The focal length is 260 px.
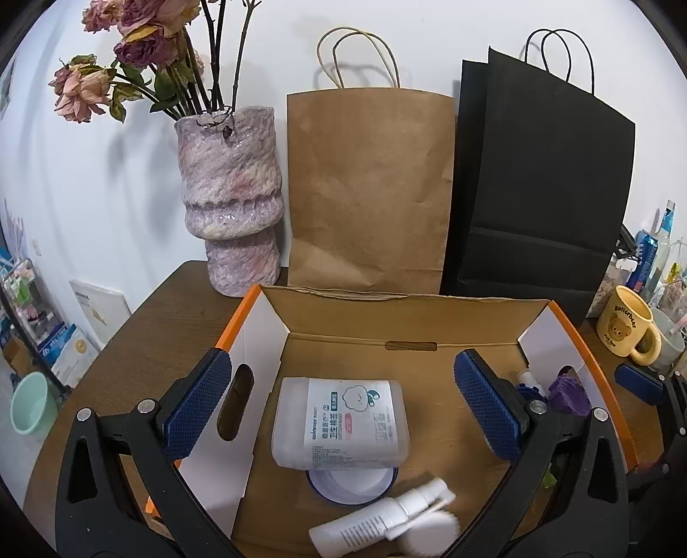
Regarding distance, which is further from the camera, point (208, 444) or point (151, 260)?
point (151, 260)

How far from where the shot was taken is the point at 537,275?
0.261m

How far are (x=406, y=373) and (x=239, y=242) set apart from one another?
0.784 ft

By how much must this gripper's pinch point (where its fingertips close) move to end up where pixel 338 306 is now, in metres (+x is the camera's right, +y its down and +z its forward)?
(-0.002, -0.002, 0.125)

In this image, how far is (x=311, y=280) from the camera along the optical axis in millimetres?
350

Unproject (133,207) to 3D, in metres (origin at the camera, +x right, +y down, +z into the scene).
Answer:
(-0.430, -0.135, 0.411)

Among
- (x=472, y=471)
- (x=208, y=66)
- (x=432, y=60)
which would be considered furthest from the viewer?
(x=208, y=66)

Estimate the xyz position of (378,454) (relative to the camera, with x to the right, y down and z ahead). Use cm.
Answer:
(2.1, 10.4, 12.4)

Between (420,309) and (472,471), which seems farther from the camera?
(420,309)

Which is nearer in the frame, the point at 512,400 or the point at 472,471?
the point at 512,400

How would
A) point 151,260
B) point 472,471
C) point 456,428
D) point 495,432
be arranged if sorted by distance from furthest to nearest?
1. point 151,260
2. point 456,428
3. point 472,471
4. point 495,432

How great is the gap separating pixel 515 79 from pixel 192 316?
0.464 m

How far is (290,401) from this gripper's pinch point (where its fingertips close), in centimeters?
6.1

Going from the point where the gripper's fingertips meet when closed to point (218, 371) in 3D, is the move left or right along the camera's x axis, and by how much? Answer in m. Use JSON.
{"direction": "left", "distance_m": 0.049}

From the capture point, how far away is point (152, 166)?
364mm

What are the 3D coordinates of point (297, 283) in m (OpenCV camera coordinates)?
(-0.060, 0.016, 0.356)

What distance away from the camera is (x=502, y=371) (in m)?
0.235

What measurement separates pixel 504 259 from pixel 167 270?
23.51 inches

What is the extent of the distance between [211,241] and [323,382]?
232mm

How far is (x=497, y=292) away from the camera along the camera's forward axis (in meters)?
0.277

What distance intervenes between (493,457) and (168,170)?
0.586 meters

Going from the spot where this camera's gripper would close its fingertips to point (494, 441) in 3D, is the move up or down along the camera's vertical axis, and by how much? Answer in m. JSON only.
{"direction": "down", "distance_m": 0.020}

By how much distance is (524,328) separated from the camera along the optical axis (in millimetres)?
254

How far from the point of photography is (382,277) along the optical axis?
0.323m

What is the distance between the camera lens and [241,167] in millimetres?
249

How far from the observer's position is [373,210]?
297 mm

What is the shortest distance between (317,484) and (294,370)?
0.117 m
